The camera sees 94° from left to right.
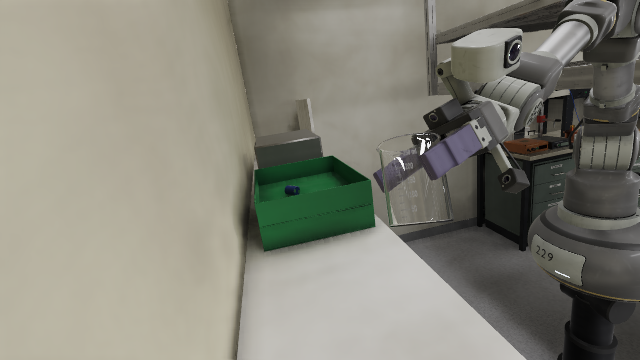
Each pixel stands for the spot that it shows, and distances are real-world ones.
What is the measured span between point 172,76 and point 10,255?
29.9 centimetres

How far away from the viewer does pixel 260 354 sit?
14.76 inches

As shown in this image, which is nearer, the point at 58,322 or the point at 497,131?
the point at 58,322

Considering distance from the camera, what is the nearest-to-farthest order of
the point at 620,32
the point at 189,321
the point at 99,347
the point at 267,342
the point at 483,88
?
the point at 99,347
the point at 189,321
the point at 267,342
the point at 483,88
the point at 620,32

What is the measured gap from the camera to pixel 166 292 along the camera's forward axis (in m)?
0.22

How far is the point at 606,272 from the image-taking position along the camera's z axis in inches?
27.94

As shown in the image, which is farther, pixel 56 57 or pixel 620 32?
pixel 620 32

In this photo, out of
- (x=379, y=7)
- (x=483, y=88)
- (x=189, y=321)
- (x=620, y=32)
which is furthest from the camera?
(x=379, y=7)

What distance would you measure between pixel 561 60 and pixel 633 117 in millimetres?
402

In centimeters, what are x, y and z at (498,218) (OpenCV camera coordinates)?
(181.3, 39.1, 302.6)

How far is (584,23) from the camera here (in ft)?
1.48

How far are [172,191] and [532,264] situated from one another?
306.5 centimetres

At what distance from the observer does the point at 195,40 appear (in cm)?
55.9

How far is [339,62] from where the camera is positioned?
2.61m

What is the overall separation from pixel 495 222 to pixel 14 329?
3.56 meters

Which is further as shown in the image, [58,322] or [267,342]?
[267,342]

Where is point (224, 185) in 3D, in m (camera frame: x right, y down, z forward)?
(-0.182, 0.010, 0.568)

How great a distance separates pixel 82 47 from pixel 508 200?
10.880ft

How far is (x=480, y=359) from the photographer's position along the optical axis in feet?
1.07

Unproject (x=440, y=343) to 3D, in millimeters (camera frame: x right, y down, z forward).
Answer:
(142, 193, 352)

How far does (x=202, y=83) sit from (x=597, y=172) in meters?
0.94

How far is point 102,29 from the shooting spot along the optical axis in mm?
203

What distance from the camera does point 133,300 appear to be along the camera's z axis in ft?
0.58
